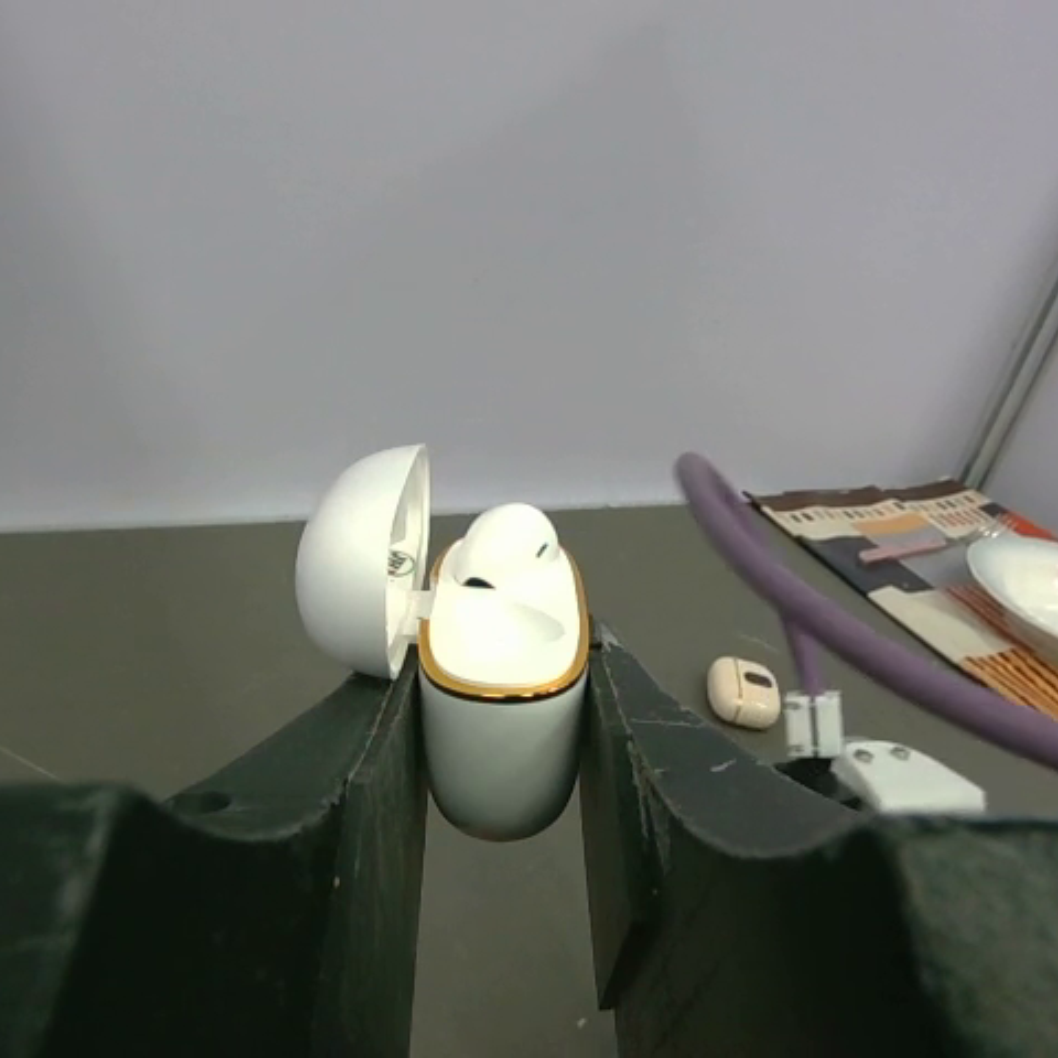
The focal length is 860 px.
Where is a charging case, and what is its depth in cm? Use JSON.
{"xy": [503, 649], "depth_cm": 11.2}
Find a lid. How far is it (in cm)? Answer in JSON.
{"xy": [362, 552], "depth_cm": 11.0}
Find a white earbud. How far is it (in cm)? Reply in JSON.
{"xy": [510, 545], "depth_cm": 13.3}
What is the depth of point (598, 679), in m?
0.11
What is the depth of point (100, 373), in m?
0.59
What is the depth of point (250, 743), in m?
0.46
